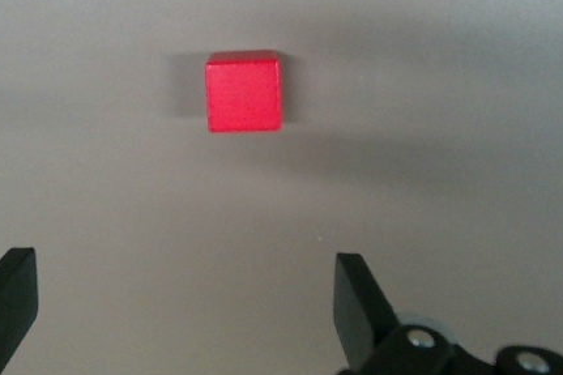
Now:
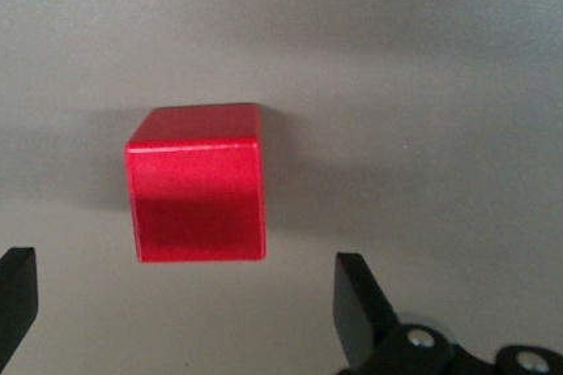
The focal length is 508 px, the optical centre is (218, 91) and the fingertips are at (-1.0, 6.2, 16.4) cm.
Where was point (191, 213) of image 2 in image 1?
[240, 101]
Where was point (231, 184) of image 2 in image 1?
[264, 84]
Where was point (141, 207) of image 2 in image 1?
[212, 97]
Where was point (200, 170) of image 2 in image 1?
[246, 76]
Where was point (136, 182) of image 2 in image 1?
[210, 83]
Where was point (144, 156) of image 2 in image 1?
[215, 68]
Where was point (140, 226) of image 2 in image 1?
[211, 109]
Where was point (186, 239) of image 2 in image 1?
[236, 117]
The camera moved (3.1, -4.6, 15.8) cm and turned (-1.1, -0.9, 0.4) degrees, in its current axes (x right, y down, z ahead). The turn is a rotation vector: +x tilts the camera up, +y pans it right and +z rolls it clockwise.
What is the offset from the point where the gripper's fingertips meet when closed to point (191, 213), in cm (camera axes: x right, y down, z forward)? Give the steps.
In image 1: (240, 101)
Lens distortion: small
With the camera's turn undone = (240, 101) rotated by (1.1, 0.9, -0.4) degrees = (248, 91)
Disparity in y = 91 - 213 = -122 px
Pixels from centre = 91 - 91 = 0 px
Depth = (focal length * move down - pixels from centre * move ahead) / disparity = (508 * (-4.6) - 0 * 15.8) / (-122) = (-2336.8 - 0) / (-122) = -2336.8 / (-122) = 19.2 cm
Right of the camera = (x - centre x) * depth / focal length = (191 - 218) * 19.2 / 508 = -1.0 cm
Down from the camera = (y - centre y) * depth / focal length = (213 - 91) * 19.2 / 508 = 4.6 cm
Offset = (right, down, depth) - fingertips = (-1.0, 4.6, 19.2) - (-1.0, 6.2, 16.4) = (0.0, -1.6, 2.8) cm
Between the fingers? no
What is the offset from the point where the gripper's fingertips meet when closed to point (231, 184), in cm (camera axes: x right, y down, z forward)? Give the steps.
In image 1: (264, 84)
Lens distortion: small
With the camera's turn undone = (264, 84) rotated by (1.1, 0.9, -0.4) degrees = (272, 74)
Disparity in y = 74 - 184 = -110 px
Pixels from centre = 74 - 91 = -17 px
Depth = (focal length * move down - pixels from centre * move ahead) / disparity = (508 * (-4.6) - (-17) * 15.8) / (-110) = (-2336.8 - (-268.6)) / (-110) = -2068.2 / (-110) = 18.8 cm
Right of the camera = (x - centre x) * depth / focal length = (231 - 218) * 18.8 / 508 = 0.5 cm
Down from the camera = (y - centre y) * depth / focal length = (184 - 91) * 18.8 / 508 = 3.4 cm
Offset = (right, down, depth) - fingertips = (0.5, 3.4, 18.8) - (-1.0, 6.2, 16.4) = (1.5, -2.8, 2.4) cm
Between the fingers? no
